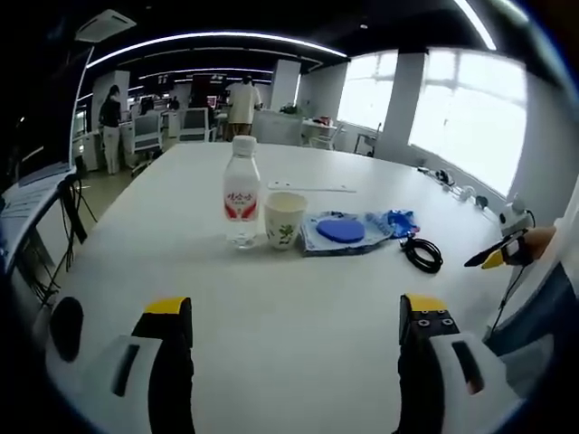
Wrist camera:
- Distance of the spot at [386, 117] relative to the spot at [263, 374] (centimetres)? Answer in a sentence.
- As the crow flies, the spot at [263, 374] to the spot at [386, 117] is 357.3 cm.
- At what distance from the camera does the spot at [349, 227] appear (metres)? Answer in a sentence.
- The camera is separated from the spot at [349, 227] by 0.395 m.
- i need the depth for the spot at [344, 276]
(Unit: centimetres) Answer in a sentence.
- The range from the camera to the spot at [344, 276] is 29.0 cm.
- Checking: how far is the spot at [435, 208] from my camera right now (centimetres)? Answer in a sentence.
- The spot at [435, 208] sits 65.5 cm from the camera.
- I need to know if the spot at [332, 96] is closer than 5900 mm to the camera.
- yes
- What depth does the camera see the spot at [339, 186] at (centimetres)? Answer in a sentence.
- The distance between the lens and the spot at [339, 186] is 62.6 cm.
